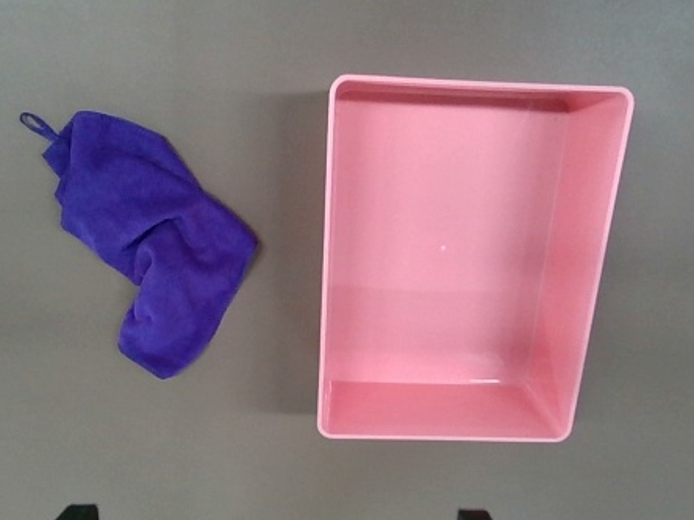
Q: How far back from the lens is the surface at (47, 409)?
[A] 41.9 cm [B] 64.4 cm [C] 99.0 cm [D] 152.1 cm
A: B
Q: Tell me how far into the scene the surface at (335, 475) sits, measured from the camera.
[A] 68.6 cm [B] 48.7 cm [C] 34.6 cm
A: A
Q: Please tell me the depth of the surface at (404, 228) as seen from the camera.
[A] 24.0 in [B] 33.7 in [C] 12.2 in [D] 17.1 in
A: A
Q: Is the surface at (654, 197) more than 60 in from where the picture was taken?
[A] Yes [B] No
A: B
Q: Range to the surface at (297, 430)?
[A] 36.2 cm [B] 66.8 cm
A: B
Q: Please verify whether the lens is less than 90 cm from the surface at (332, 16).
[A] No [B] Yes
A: B
